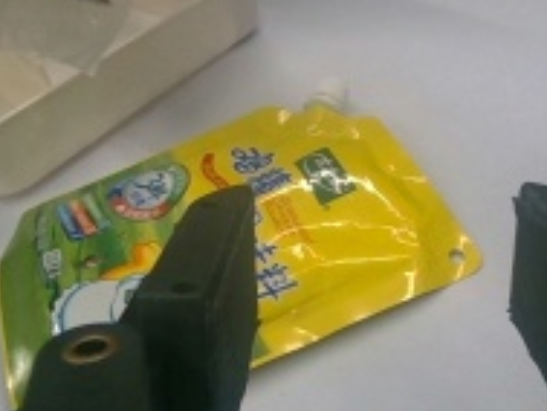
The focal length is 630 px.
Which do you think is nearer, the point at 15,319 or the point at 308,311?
the point at 308,311

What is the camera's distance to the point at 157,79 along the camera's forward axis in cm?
39.1

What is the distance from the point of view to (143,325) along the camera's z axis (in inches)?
2.90

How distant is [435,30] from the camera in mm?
404

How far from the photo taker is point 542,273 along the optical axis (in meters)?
0.09

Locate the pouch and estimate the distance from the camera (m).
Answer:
(342,218), 0.286 m

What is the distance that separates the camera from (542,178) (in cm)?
30.0

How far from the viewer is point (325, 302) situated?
0.861ft

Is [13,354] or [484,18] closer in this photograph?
[13,354]

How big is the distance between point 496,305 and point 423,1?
25.4 centimetres

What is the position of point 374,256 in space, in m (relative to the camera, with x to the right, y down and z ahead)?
(0.045, 0.022, 0.272)

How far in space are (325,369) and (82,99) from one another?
8.05 inches

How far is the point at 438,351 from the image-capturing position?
0.25 m

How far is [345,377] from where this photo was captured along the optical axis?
0.25 meters

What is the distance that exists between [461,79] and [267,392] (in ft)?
0.72

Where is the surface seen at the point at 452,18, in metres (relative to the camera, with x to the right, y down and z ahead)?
(0.121, -0.125, 0.409)
